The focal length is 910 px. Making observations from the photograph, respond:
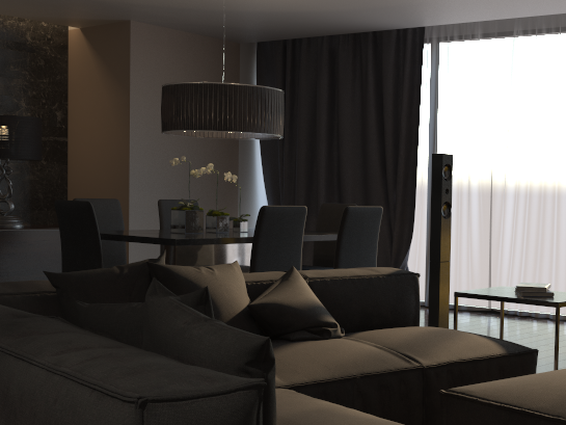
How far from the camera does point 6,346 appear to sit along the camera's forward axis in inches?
90.0

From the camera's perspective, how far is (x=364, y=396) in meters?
3.30

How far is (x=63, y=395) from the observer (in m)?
1.92

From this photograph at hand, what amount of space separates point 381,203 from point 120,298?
5269mm

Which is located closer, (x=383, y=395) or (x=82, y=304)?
(x=82, y=304)

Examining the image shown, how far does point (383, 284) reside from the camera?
4.39 meters

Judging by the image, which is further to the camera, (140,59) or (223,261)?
(140,59)

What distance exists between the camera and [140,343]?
245cm

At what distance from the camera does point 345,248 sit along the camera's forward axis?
5794 millimetres

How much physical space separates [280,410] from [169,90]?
3766mm

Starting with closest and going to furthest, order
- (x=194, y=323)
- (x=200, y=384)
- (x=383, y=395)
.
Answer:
1. (x=200, y=384)
2. (x=194, y=323)
3. (x=383, y=395)

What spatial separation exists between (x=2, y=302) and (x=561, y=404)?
199 centimetres

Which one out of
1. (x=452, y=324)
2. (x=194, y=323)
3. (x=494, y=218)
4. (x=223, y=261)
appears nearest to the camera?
(x=194, y=323)

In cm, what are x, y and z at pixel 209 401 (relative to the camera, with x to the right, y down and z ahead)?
(-13, 35, 172)

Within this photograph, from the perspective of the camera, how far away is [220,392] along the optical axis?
5.71 ft

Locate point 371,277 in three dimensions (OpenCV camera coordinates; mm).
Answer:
(422, 314, 4370)

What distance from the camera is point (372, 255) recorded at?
19.6ft

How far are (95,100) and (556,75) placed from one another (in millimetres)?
4147

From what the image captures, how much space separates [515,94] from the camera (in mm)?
7741

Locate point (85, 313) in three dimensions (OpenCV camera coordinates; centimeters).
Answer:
(-53, 28, 260)

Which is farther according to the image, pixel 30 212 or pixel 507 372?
pixel 30 212

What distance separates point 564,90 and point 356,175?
219 cm

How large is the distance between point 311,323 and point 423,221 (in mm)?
4806
